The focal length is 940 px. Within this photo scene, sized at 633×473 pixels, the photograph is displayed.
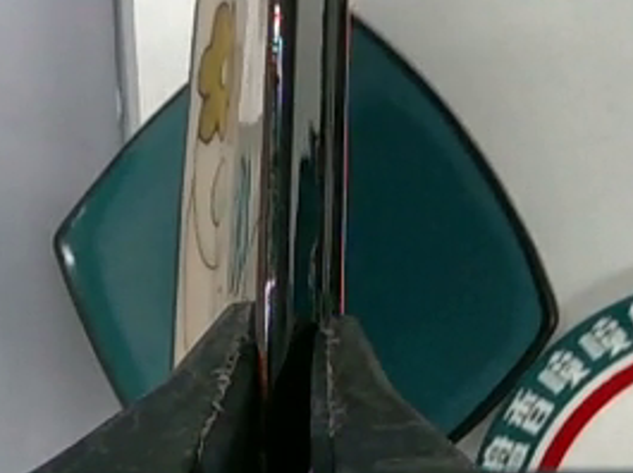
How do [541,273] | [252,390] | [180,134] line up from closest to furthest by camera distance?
[252,390] < [541,273] < [180,134]

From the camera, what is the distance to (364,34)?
14.34 inches

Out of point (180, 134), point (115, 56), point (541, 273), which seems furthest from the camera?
point (115, 56)

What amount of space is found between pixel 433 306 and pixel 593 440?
7.1cm

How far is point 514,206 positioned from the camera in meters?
0.333

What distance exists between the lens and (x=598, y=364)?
0.314m

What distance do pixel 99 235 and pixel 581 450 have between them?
21.9 centimetres

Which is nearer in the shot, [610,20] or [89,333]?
[610,20]

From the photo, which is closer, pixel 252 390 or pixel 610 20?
pixel 252 390

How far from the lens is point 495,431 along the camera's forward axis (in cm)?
32.4

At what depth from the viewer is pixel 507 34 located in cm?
35.7

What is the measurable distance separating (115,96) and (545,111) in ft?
0.781

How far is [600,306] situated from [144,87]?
23.0 centimetres

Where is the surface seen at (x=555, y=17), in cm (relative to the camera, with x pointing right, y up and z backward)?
(9.0, 8.2, -34.9)

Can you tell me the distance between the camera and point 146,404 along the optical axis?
0.102 metres

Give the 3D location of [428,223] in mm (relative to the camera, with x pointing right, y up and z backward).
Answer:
(41, 5, -341)

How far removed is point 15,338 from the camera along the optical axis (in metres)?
0.403

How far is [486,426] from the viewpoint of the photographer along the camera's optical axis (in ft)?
1.088

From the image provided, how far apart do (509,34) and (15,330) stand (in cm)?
23.9

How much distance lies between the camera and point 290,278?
0.448 feet

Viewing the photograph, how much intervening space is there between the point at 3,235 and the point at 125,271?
0.056 metres

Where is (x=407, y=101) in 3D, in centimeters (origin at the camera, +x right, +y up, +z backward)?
(3.4, 5.1, -35.1)
